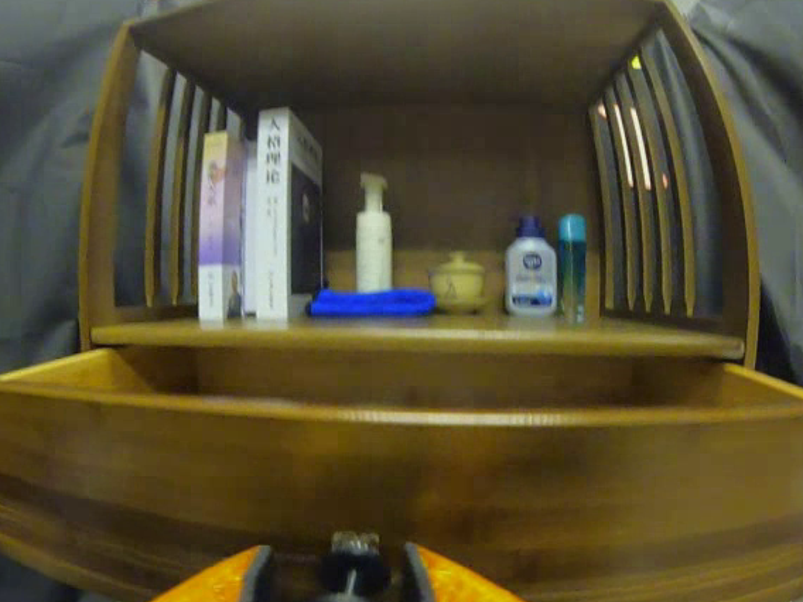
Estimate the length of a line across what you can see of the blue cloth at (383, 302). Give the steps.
True size ~ 13.4 cm
Opposite edges: (311, 302), (434, 302)
Size in the image = 434 - 311 = 123 px
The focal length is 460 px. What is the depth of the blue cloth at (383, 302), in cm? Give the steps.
Distance from the camera = focal length * true size / size in the image = 460 * 13.4 / 123 = 50.1 cm
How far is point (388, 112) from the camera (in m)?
0.60
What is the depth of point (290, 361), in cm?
47.1
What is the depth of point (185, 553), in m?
0.17
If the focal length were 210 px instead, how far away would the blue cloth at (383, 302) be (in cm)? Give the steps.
Distance from the camera = focal length * true size / size in the image = 210 * 13.4 / 123 = 22.9 cm
